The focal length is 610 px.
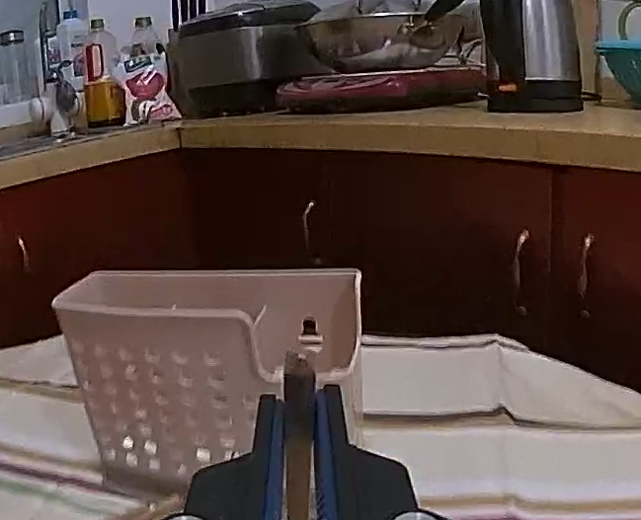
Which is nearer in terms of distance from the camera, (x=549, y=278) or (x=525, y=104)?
(x=549, y=278)

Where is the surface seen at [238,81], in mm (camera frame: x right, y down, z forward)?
(-161, -355, 1159)

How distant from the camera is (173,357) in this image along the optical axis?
33.3 centimetres

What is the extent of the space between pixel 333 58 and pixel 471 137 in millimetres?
454

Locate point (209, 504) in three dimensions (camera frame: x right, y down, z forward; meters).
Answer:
(-0.017, 0.039, 0.090)

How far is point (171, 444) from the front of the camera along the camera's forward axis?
1.176 ft

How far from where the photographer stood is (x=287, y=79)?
119.6 centimetres

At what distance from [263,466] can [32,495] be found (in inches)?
14.65

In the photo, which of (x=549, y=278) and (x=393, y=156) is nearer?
(x=549, y=278)

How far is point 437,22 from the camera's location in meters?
0.951

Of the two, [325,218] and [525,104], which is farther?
[325,218]

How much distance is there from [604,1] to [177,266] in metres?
0.911

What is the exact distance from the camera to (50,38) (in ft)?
4.353

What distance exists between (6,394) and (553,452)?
48.9 cm

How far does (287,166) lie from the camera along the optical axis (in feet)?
3.045

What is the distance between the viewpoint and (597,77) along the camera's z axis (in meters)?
1.027

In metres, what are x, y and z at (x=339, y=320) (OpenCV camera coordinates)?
(0.011, 0.036, 0.363)

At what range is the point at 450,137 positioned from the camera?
71.0 centimetres

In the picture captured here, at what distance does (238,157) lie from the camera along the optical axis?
1.008m

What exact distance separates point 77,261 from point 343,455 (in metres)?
0.973

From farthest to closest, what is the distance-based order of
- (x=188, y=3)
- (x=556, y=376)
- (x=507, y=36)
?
(x=188, y=3)
(x=507, y=36)
(x=556, y=376)

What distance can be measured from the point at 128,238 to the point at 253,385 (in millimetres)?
791

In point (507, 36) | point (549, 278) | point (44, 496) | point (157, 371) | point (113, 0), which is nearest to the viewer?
point (157, 371)
